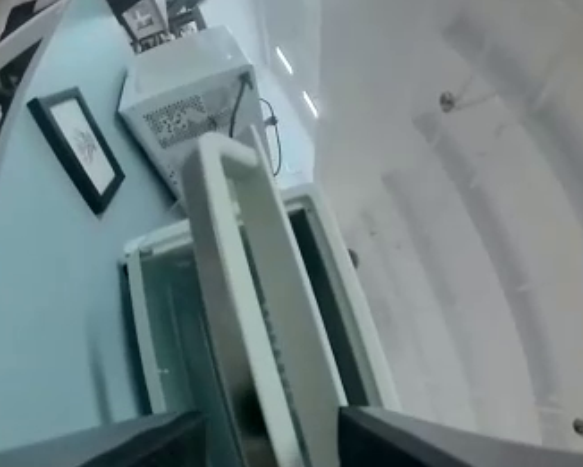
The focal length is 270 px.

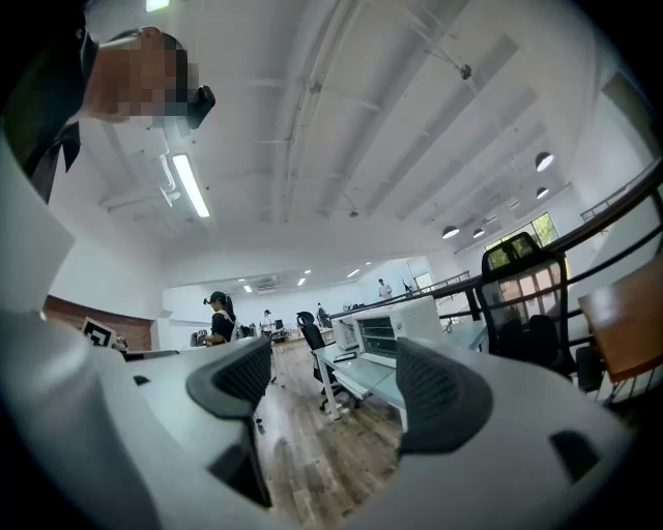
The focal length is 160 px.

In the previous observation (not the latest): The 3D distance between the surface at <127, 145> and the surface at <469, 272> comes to 13.9 ft.
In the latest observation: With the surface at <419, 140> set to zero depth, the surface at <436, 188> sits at 4.2 ft.
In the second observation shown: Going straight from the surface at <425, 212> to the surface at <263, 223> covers 17.1 ft.
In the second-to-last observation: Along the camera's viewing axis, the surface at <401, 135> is 13.5 ft out.
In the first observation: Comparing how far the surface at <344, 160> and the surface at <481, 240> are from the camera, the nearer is the surface at <481, 240>.
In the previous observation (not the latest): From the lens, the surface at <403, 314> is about 17.9 ft away.
